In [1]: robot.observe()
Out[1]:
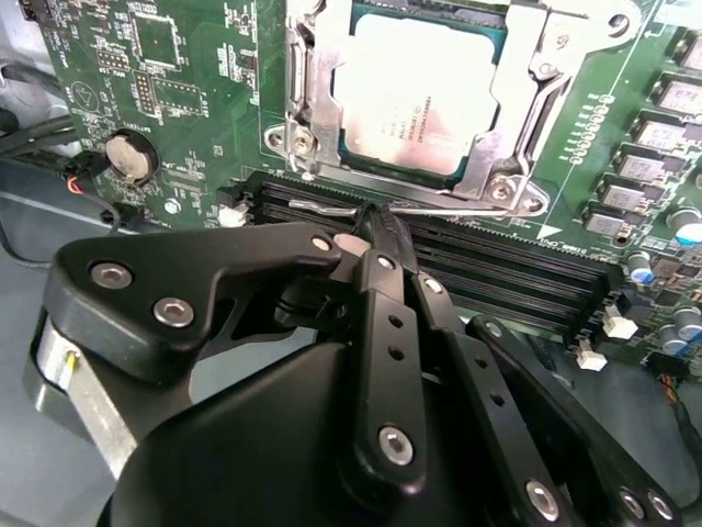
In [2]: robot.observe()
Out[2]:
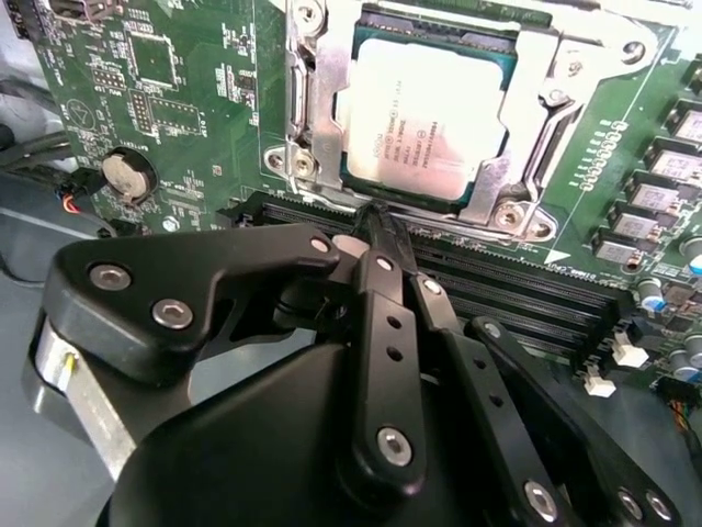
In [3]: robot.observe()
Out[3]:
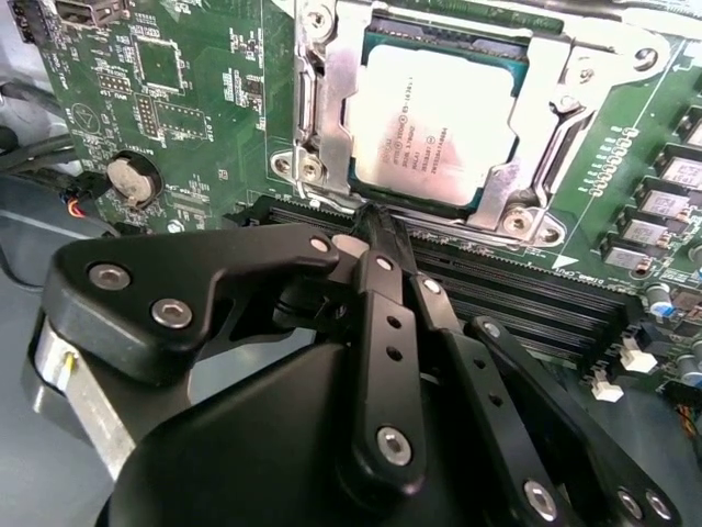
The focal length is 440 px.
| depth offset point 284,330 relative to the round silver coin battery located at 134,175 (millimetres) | -60 |
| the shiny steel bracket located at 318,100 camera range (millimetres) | 131 |
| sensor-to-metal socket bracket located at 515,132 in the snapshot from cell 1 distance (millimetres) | 130 |
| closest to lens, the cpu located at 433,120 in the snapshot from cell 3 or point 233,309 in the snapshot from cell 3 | point 233,309 in the snapshot from cell 3 |
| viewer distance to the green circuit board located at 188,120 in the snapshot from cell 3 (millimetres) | 158 |
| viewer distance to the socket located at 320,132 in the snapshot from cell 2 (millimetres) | 138 |
